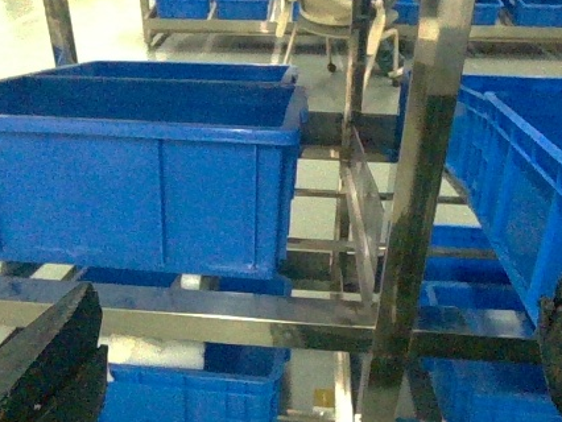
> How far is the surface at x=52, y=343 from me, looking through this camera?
8.1 centimetres, roughly.
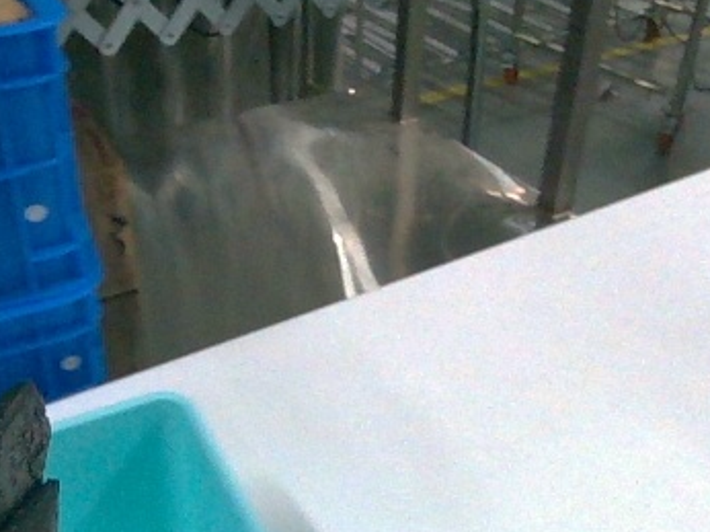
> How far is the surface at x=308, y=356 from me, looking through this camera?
51.5 centimetres, roughly.
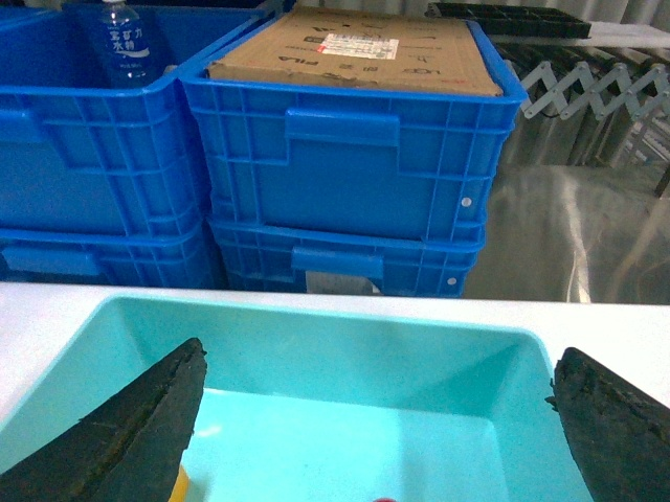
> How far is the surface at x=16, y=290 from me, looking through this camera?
45.5 centimetres, roughly.
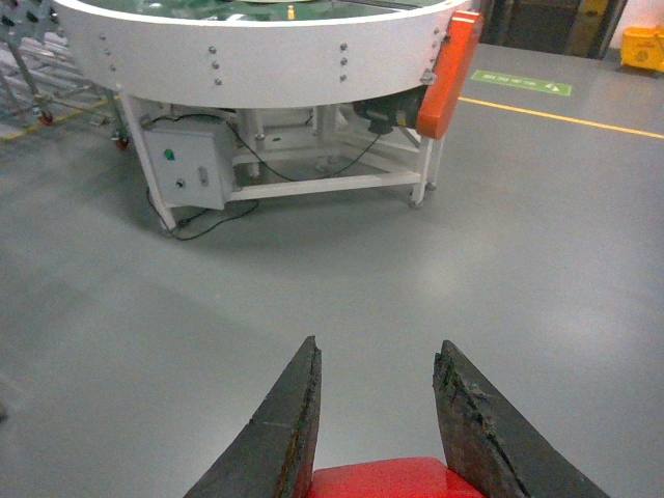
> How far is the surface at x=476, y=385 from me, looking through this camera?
8.0 centimetres, roughly.
